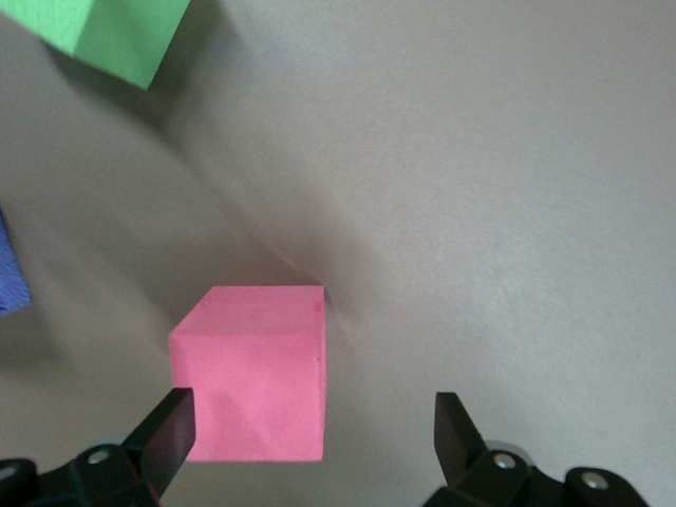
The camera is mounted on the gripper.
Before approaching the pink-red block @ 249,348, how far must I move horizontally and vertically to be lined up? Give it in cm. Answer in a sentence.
The gripper is lined up with the pink-red block @ 249,348 once it moves 2.4 centimetres to the left and 3.0 centimetres up.

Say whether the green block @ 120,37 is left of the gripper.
yes

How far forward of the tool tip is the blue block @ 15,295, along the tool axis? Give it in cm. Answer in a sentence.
Along where the gripper points, the separation between its tips and the blue block @ 15,295 is 4.5 centimetres.

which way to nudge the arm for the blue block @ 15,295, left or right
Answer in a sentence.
To reach the blue block @ 15,295, the hand has to go left.

